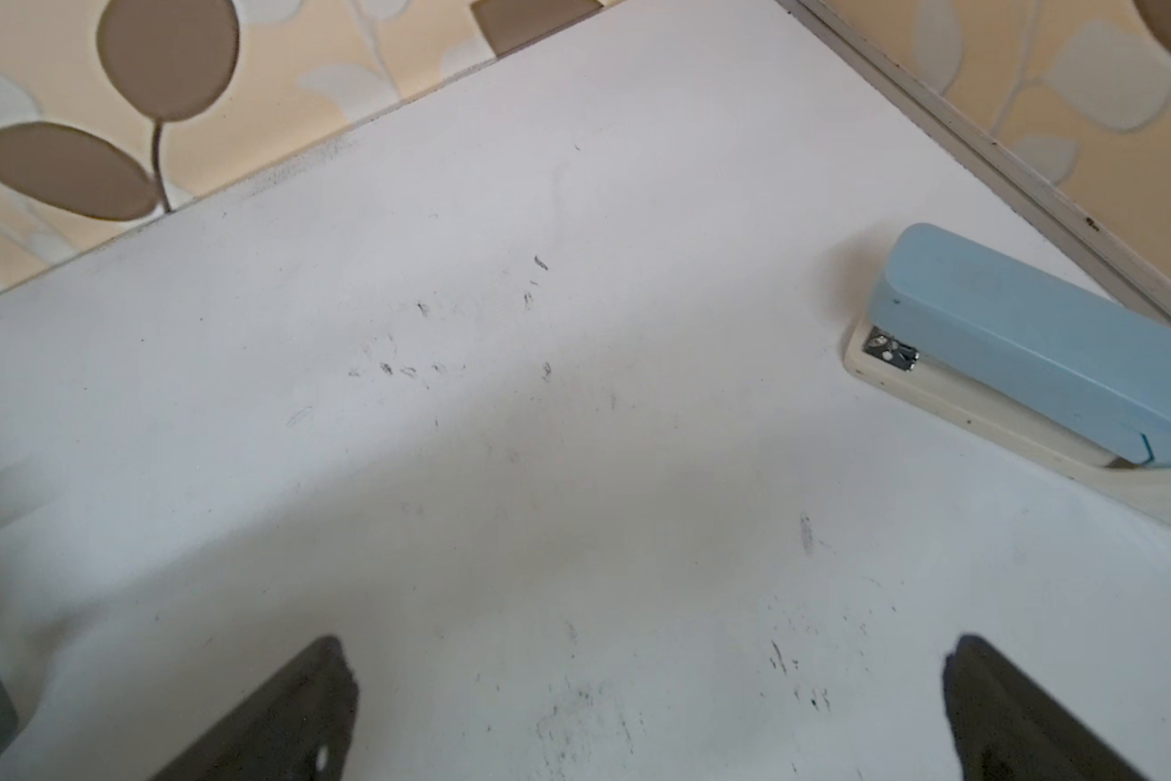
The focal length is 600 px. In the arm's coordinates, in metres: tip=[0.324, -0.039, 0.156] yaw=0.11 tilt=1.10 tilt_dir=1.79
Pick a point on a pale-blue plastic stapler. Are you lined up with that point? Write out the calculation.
Pale-blue plastic stapler: pixel (1089, 380)
Going straight down, the gripper lands at: (729, 740)
Error right in the image: about 0.130 m
Error up in the image: about 0.090 m
Image right, in the arm's axes = (cos(yaw), sin(yaw)) = (cos(0.11), sin(0.11)) = (0.994, 0.110)
Image up, in the arm's axes = (-sin(yaw), cos(yaw)) = (-0.110, 0.994)
Move = error right * image right + error up * image up = 0.130 * (0.994, 0.110) + 0.090 * (-0.110, 0.994) = (0.119, 0.104) m
Target = tip + move = (0.324, -0.039) + (0.119, 0.104) = (0.443, 0.065) m
Distance to move = sqrt(0.119^2 + 0.104^2) = 0.158 m
Lined up (within 0.02 m)? 0.158 >= 0.02, so no
